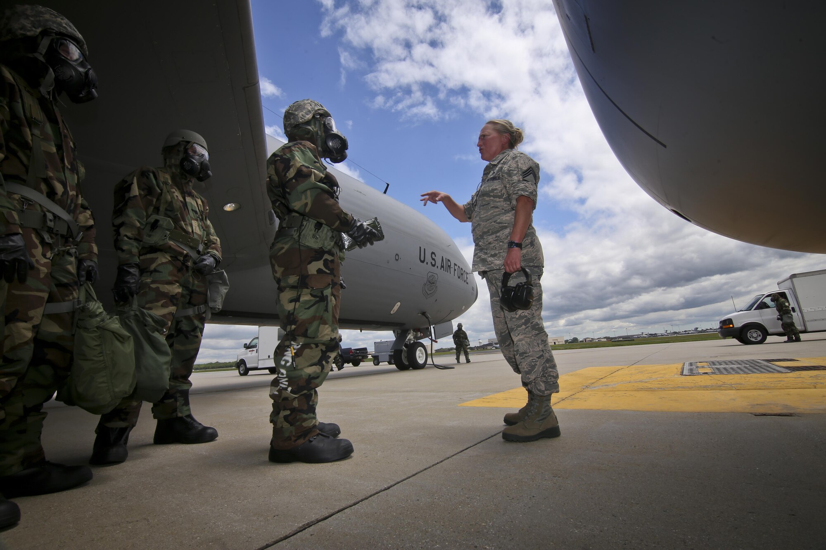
From the viewpoint of this photo, the black combat boot @ (314,451) is one hundred ninety-six centimetres away.
From the lens, the point at (1,451) is about one hundred sixty-eight centimetres away.
Of the pair the camouflage trousers @ (181,333) and the tan combat boot @ (534,422), the one farther out is the camouflage trousers.
